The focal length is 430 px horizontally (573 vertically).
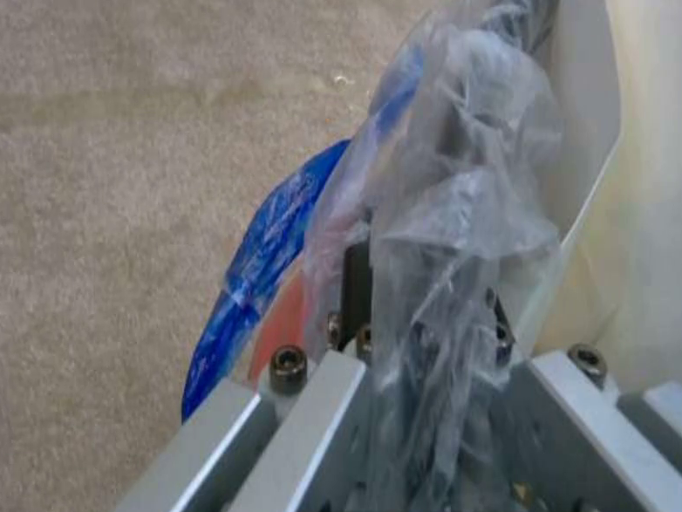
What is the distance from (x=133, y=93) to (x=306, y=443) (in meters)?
0.591

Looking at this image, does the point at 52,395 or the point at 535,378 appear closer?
the point at 535,378

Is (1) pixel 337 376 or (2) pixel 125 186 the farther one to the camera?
(2) pixel 125 186

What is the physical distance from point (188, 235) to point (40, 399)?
177 millimetres

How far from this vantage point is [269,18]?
2.519 ft

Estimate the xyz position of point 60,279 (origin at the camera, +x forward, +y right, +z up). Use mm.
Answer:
(415, -263, -16)

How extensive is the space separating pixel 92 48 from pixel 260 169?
26.4 centimetres

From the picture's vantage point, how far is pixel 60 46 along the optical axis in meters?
0.569

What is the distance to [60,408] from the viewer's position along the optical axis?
36.2cm

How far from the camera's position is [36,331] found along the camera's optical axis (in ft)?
1.266

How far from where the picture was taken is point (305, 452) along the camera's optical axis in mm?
70

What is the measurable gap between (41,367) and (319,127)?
416 millimetres

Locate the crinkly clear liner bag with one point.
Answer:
(454, 210)

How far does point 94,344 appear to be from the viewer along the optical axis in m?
0.394

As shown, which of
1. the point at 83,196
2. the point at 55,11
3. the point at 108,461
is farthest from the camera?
the point at 55,11

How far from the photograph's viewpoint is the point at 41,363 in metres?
0.374

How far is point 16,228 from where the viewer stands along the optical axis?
1.397 feet

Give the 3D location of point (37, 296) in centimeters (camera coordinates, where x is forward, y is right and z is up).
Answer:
(40.1, -27.4, -2.8)
